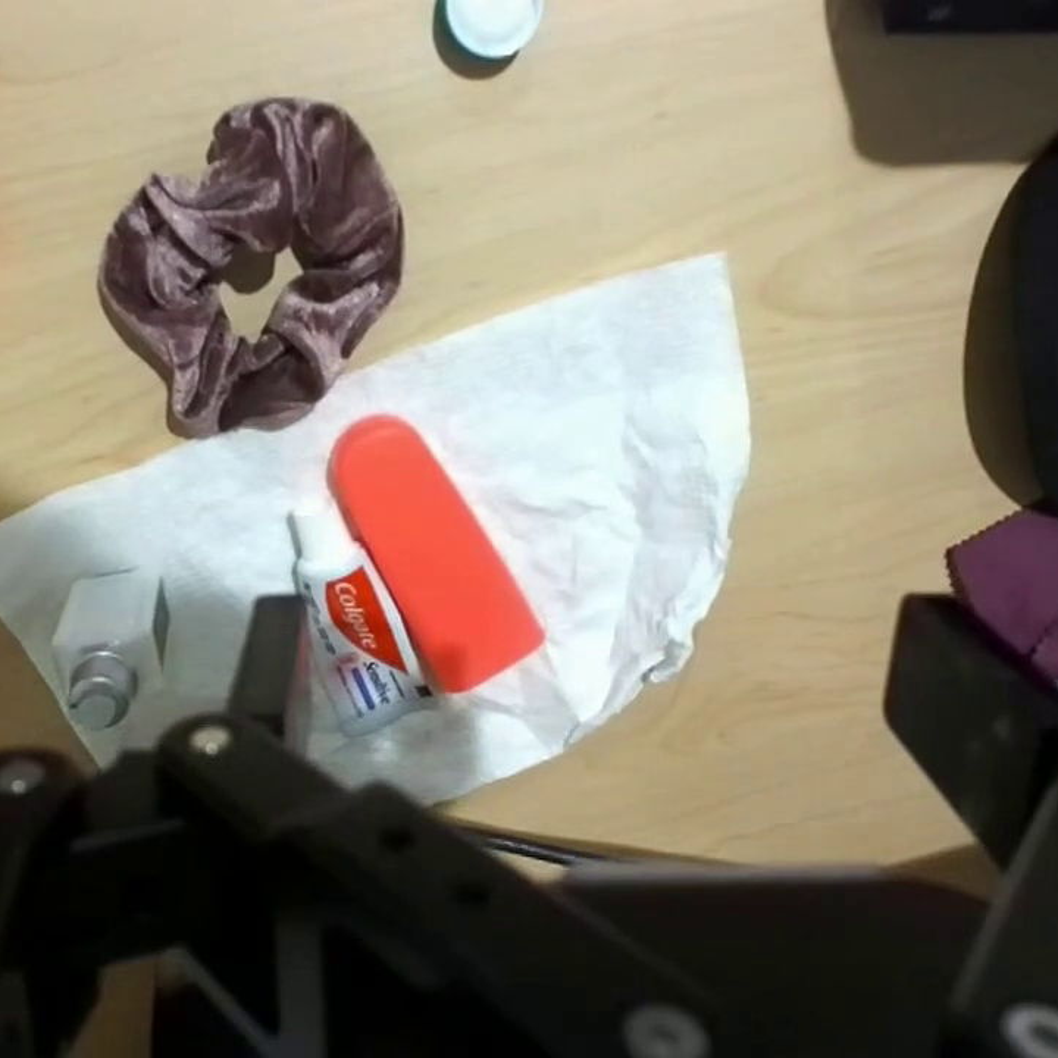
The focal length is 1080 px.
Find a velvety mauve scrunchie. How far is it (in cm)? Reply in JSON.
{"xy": [290, 188], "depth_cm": 32.0}
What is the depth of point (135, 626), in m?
0.340
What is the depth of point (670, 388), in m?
0.379
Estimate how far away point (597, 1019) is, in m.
0.071
